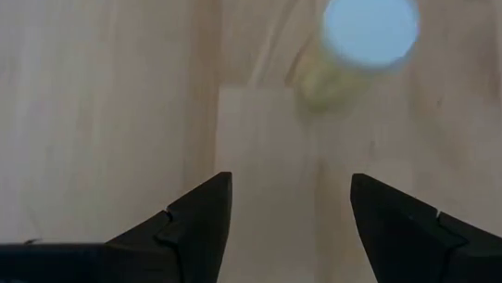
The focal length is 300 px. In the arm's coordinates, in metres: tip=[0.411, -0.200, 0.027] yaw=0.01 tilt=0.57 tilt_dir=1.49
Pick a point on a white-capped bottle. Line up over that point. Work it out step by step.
White-capped bottle: at (364, 36)
Spot straight below the gripper: (288, 193)
Gap right in the picture ~ 0.014 m
Gap up in the picture ~ 0.039 m
Picture right, in the arm's axes = (cos(yaw), sin(yaw)) = (cos(0.01), sin(0.01)) = (1.000, 0.010)
Picture up, in the arm's axes = (-sin(yaw), cos(yaw)) = (-0.010, 1.000)
Move = gap right * picture right + gap up * picture up = 0.014 * (1.000, 0.010) + 0.039 * (-0.010, 1.000) = (0.014, 0.039) m
Goal = tip + move = (0.411, -0.200) + (0.014, 0.039) = (0.425, -0.161) m
Length of the move = sqrt(0.014**2 + 0.039**2) = 0.041 m
Lined up to begin with (within 0.02 m)? 0.041 >= 0.02, so no
